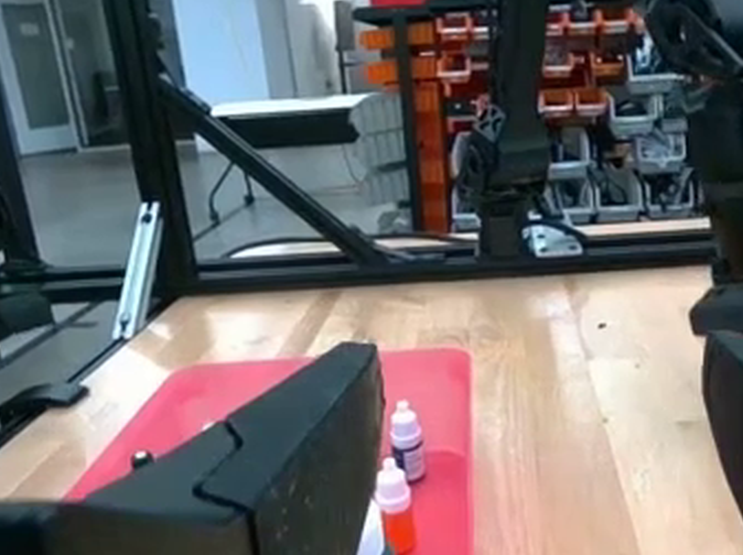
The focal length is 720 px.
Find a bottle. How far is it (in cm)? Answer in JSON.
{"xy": [408, 441], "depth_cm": 42.2}
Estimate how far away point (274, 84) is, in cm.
470.7
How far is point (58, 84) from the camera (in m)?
4.31
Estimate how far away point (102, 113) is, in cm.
437.2
